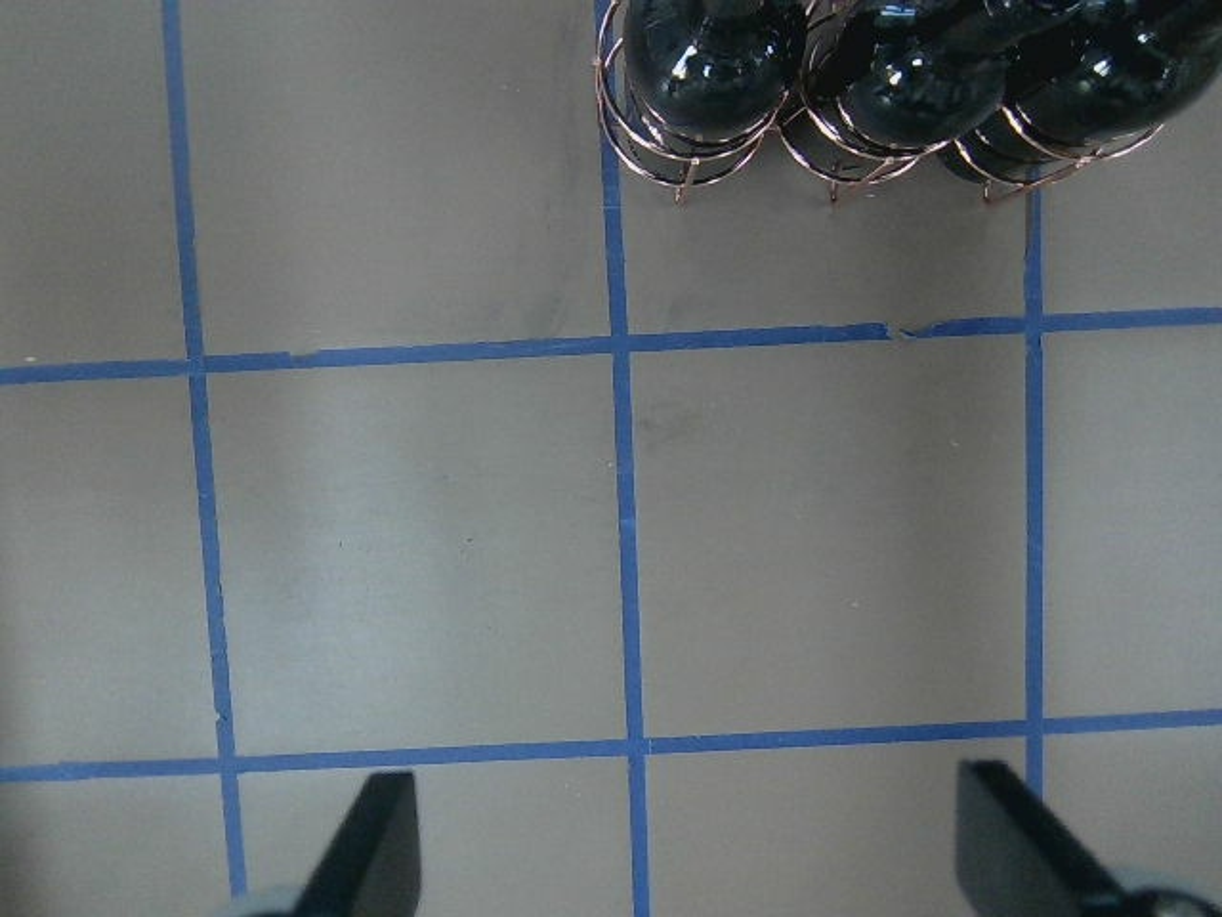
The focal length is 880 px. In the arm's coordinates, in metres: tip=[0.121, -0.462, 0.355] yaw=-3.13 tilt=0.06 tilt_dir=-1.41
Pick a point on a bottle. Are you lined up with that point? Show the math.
Bottle: pixel (715, 65)
Spot straight below the gripper: (644, 538)
Gap right in the picture ≈ 0.025 m
Gap up in the picture ≈ 0.196 m
Picture right, in the arm's axes = (cos(yaw), sin(yaw)) = (cos(-3.13), sin(-3.13)) = (-1.000, -0.012)
Picture up, in the arm's axes = (-sin(yaw), cos(yaw)) = (0.012, -1.000)
Move = gap right * picture right + gap up * picture up = 0.025 * (-1.000, -0.012) + 0.196 * (0.012, -1.000) = (-0.023, -0.196) m
New position = tip + move = (0.121, -0.462) + (-0.023, -0.196) = (0.098, -0.658) m
Distance to move = sqrt((-0.023)^2 + (-0.196)^2) = 0.197 m
Lined up (within 0.02 m)? 0.197 >= 0.02, so no
